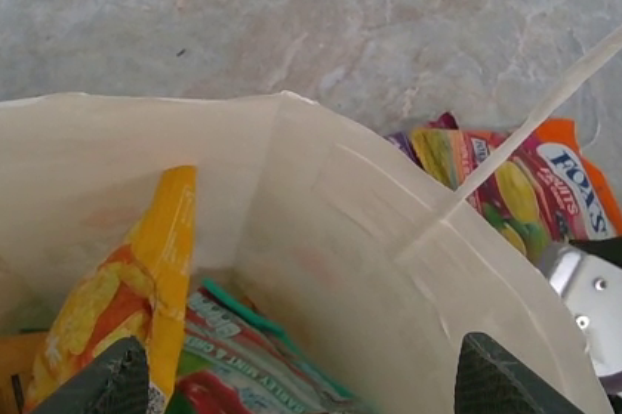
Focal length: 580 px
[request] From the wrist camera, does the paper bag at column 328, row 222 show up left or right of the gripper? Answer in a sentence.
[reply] To reach the paper bag at column 328, row 222, the hand has to go right.
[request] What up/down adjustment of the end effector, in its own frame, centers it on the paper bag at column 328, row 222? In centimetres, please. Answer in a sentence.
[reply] The up/down move of the end effector in its own frame that lines it up with the paper bag at column 328, row 222 is 4.4 cm down.
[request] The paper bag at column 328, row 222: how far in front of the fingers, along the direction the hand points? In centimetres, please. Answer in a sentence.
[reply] The gripper's remaining advance to be level with the paper bag at column 328, row 222 is 11.0 cm.
